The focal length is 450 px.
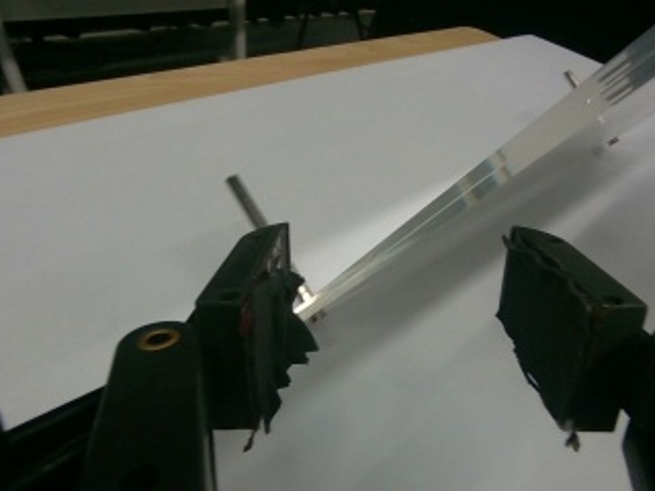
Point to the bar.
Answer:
(498, 166)

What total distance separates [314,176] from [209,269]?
0.097 m

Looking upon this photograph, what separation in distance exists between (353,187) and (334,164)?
0.087ft

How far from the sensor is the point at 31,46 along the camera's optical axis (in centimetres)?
178.3

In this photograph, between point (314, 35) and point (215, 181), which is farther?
point (314, 35)

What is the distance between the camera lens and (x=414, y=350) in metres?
0.190

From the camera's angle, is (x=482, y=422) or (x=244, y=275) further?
(x=482, y=422)

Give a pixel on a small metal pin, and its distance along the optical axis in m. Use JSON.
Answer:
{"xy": [244, 201], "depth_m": 0.253}

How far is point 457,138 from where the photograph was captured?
0.341 meters

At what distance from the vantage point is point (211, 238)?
0.228 m

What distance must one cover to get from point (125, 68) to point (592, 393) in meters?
2.023

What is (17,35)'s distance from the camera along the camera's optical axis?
5.706 ft

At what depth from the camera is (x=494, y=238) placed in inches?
9.98

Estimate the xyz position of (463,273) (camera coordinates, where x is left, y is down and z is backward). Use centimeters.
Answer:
(-7.2, 1.5, -22.9)

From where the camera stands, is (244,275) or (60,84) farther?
(60,84)

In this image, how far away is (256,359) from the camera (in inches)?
3.07

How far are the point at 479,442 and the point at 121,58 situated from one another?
206.4cm

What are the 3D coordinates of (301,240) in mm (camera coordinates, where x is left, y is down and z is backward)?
(13, -3, -235)

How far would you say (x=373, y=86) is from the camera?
15.50 inches
